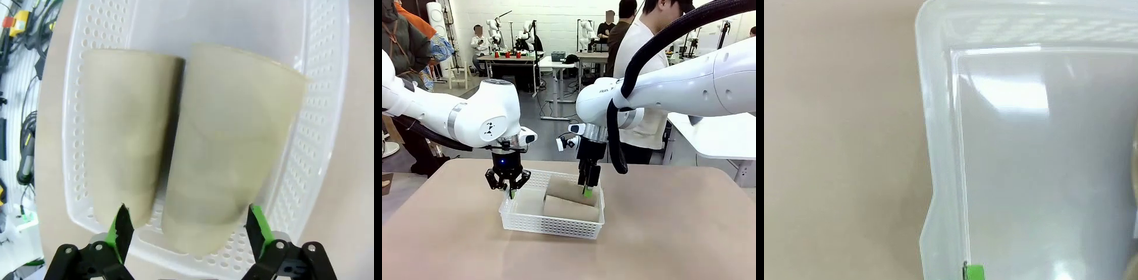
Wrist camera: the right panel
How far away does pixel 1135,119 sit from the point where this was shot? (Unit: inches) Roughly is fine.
8 inches
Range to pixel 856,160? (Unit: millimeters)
214 millimeters
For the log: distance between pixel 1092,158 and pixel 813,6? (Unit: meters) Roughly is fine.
0.18 meters
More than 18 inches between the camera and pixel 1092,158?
no
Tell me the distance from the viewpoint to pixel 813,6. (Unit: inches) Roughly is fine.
8 inches
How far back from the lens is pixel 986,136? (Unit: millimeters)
196 millimeters
